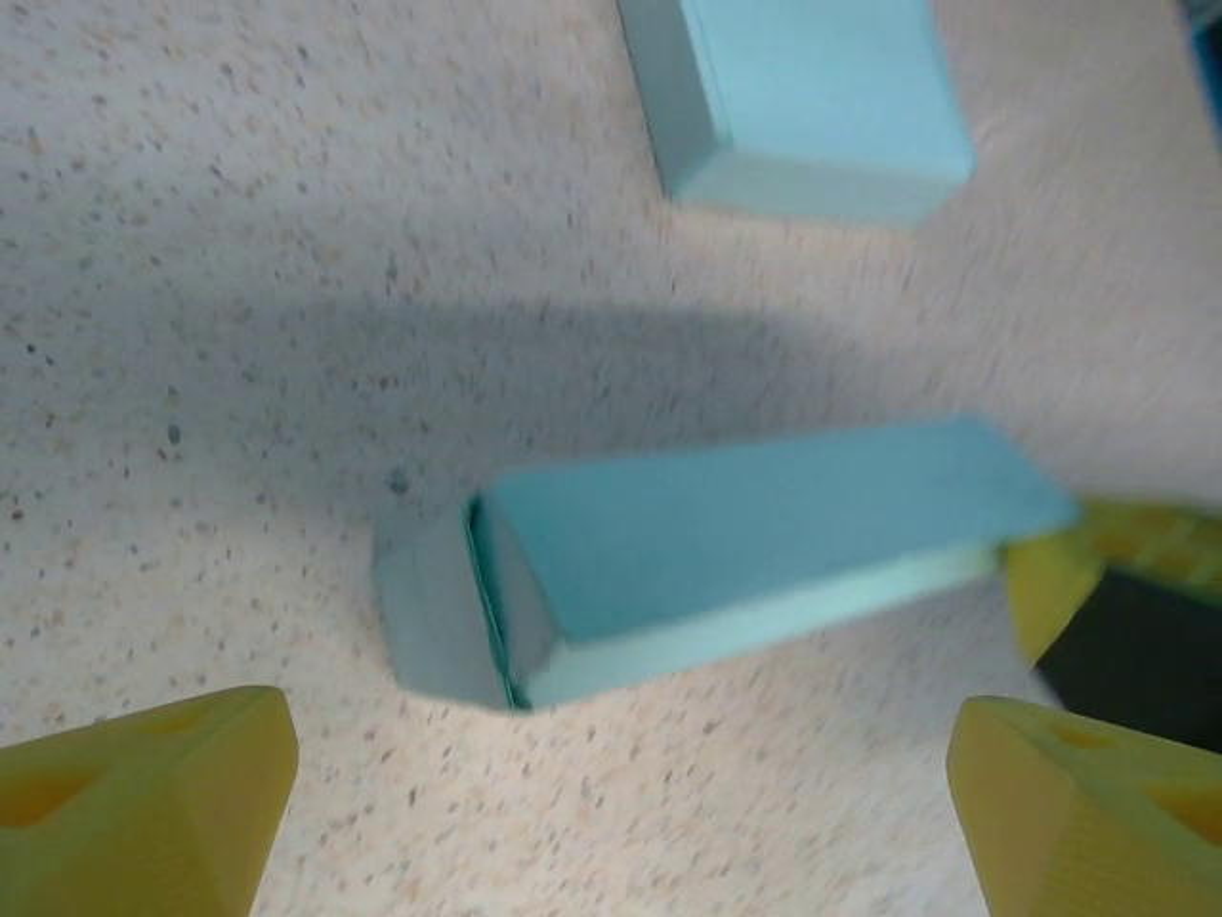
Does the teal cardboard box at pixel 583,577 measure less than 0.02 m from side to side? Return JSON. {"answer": false}
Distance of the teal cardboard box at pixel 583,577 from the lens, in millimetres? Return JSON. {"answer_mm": 130}
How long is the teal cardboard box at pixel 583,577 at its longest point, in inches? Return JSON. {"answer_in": 7.2}
